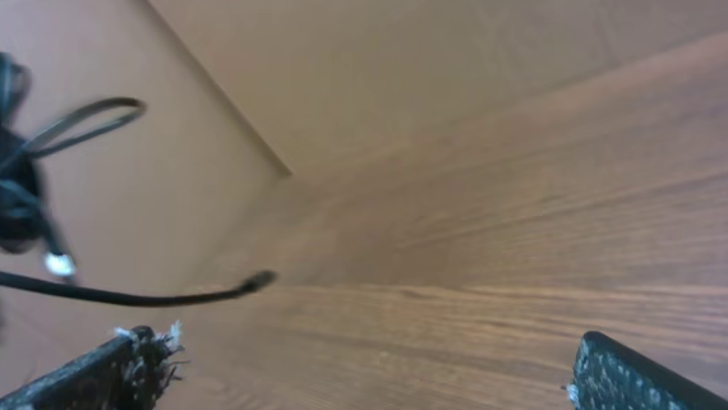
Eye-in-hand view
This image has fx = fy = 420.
> Give the depth of point (242, 242) relative to the camera.
[A] 20.1 cm
[B] 97.0 cm
[C] 57.4 cm
[D] 33.9 cm
[B] 97.0 cm
> How far is point (150, 294) from where the picture was taken?
[A] 92.7 cm
[B] 61.2 cm
[C] 40.4 cm
[A] 92.7 cm
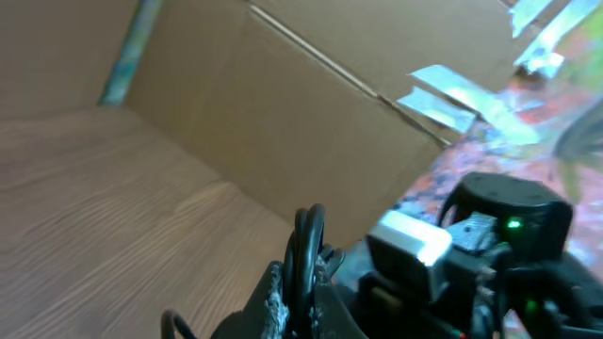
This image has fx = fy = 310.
> Give the depth of point (219, 264) relative to the camera.
[A] 118.5 cm
[B] 63.5 cm
[B] 63.5 cm
> How far is point (28, 144) from where the picture was taken?
[A] 40.0 cm
[B] 17.9 cm
[C] 59.7 cm
[D] 26.8 cm
[C] 59.7 cm
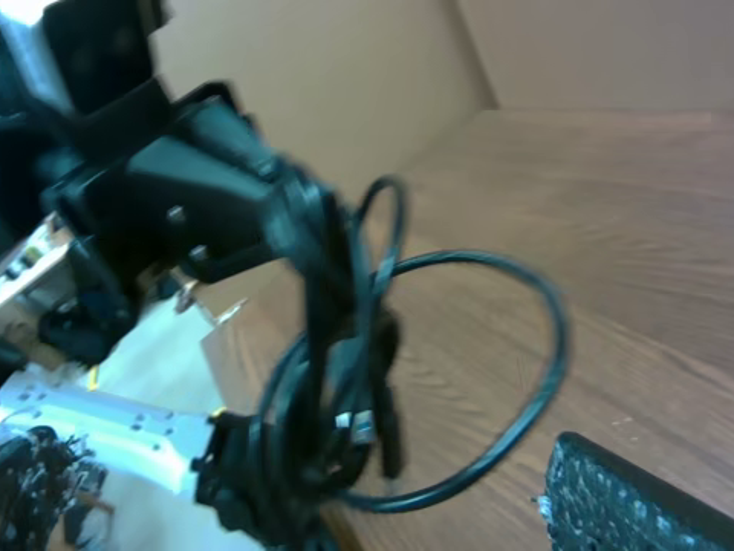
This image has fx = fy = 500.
> Give the depth of point (220, 363) relative to the camera.
[A] 50.2 cm
[B] 88.3 cm
[B] 88.3 cm
> How far is point (534, 153) from where the picture was taken?
[A] 50.0 cm
[B] 28.1 cm
[C] 88.8 cm
[C] 88.8 cm
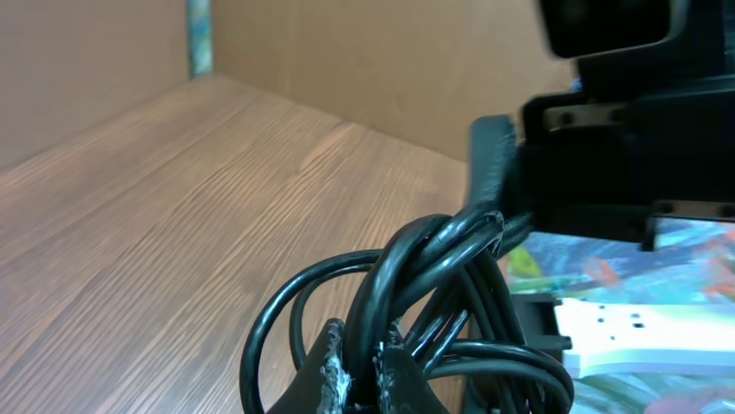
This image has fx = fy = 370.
> Give the depth of point (187, 349) relative to the camera.
[A] 43.3 cm
[B] 71.0 cm
[A] 43.3 cm
> How far is point (219, 148) from where the picture was taken?
[A] 72.7 cm
[B] 26.2 cm
[C] 43.7 cm
[A] 72.7 cm
